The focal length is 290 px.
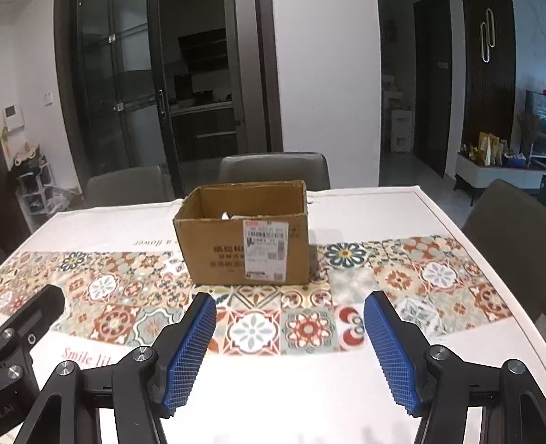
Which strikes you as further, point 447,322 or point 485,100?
point 485,100

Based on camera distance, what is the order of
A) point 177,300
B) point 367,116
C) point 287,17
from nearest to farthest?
point 177,300
point 287,17
point 367,116

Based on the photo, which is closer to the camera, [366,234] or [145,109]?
[366,234]

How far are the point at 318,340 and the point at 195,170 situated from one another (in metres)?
3.174

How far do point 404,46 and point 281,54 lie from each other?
2589mm

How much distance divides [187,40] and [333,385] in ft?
12.721

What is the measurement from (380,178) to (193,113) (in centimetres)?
240.3

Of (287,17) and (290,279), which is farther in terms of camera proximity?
(287,17)

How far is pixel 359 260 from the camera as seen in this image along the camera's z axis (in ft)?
1.845

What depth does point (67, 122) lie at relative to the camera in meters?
1.570

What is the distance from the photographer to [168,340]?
0.089m

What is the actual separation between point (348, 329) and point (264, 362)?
14.0 cm

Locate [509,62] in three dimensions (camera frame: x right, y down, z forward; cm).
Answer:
(221.7, -153.4, 167.8)

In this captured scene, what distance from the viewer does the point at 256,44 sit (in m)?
1.451

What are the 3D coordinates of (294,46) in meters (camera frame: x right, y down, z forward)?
(0.106, -0.941, 1.328)

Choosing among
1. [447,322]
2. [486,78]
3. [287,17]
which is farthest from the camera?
[486,78]

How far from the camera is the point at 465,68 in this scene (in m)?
1.850

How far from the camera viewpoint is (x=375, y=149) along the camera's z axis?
1.584 meters

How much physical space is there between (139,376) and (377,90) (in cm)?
167.2

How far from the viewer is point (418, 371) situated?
0.071 meters

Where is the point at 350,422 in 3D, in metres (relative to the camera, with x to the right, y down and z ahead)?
(0.091, 0.249, 0.280)

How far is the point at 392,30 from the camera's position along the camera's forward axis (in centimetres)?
283.0

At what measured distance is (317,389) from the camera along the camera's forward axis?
33.1cm
